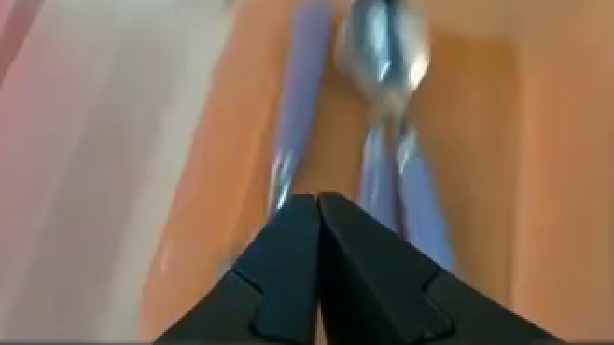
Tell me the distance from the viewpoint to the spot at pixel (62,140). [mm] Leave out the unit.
248
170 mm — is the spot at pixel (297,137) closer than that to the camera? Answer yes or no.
No
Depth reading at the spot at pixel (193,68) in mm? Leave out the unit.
264
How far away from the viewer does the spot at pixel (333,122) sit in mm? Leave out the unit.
257
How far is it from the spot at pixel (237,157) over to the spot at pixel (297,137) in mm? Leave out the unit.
26
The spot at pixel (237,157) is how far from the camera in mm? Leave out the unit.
248
